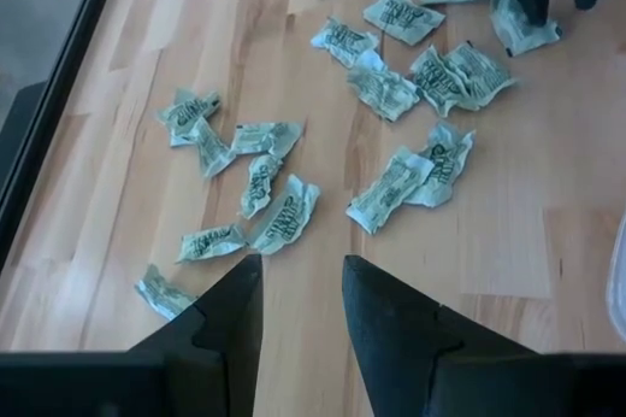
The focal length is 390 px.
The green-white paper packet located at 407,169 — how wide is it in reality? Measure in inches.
0.8in
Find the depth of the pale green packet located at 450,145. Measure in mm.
235mm
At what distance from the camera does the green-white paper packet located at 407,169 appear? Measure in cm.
23.7cm
